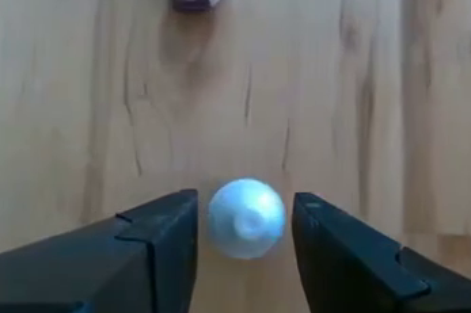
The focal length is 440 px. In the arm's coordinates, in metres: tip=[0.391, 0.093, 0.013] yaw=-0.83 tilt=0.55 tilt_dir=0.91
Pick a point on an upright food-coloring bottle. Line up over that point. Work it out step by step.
Upright food-coloring bottle: at (245, 218)
Spot straight below the gripper: (253, 210)
Offset right in the image ≈ -0.002 m
Offset up in the image ≈ -0.002 m
Image right, in the arm's axes = (cos(yaw), sin(yaw)) = (cos(-0.83), sin(-0.83)) = (0.675, -0.738)
Image up, in the arm's axes = (-sin(yaw), cos(yaw)) = (0.738, 0.675)
Move = offset right × image right + offset up × image up = -0.002 × (0.675, -0.738) + (-0.002) × (0.738, 0.675) = (-0.003, 0.000) m
Target = tip + move = (0.391, 0.093) + (-0.003, 0.000) = (0.388, 0.093) m
Length of the move = √((-0.003)² + 0.000²) = 0.003 m
Lined up to begin with (within 0.02 m)? 0.003 < 0.02, so yes
